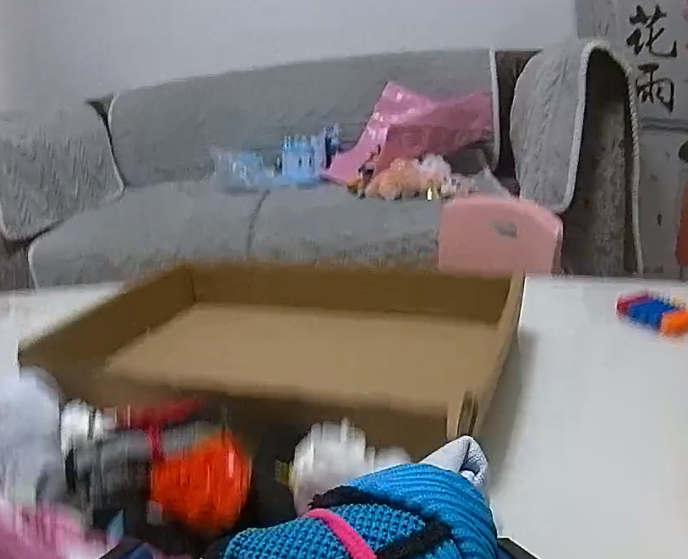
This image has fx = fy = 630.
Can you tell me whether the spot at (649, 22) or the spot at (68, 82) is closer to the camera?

spot at (649, 22)

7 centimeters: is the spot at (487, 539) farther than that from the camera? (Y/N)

Y

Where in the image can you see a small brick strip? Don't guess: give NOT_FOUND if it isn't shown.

(656, 316)

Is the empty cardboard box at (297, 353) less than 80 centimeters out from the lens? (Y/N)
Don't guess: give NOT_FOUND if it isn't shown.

Y

